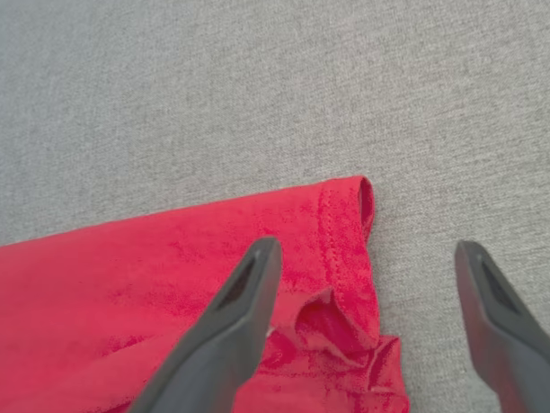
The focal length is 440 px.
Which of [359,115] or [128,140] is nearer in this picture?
[359,115]

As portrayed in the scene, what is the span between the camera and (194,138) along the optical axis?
23.2cm

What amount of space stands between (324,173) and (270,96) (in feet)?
0.175

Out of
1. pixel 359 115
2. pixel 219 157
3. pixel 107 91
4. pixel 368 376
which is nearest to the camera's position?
pixel 368 376

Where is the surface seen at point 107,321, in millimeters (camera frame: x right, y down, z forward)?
(-74, 51, 211)

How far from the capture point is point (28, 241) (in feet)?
0.819

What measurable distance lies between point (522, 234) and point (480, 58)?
0.077 metres

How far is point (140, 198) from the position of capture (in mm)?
236

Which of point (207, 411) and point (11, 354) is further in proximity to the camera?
point (11, 354)

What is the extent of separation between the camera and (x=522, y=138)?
15.4 cm

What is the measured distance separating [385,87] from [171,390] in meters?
0.157

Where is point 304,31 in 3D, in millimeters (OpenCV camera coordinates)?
(15, -88, 223)

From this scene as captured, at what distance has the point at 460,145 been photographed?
16.5cm

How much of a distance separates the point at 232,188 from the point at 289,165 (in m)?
0.030

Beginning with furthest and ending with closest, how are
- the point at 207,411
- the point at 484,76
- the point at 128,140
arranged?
the point at 128,140 > the point at 484,76 > the point at 207,411

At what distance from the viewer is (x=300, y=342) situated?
156 millimetres

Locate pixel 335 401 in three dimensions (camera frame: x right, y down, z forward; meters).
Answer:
(0.021, 0.069, 0.153)

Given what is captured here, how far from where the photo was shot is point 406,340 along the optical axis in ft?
0.507

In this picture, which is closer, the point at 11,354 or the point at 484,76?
the point at 484,76

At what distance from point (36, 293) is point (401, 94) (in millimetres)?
196

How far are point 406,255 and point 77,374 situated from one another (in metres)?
0.151

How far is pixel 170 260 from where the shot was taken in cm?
20.1

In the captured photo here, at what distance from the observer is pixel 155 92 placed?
0.849 ft
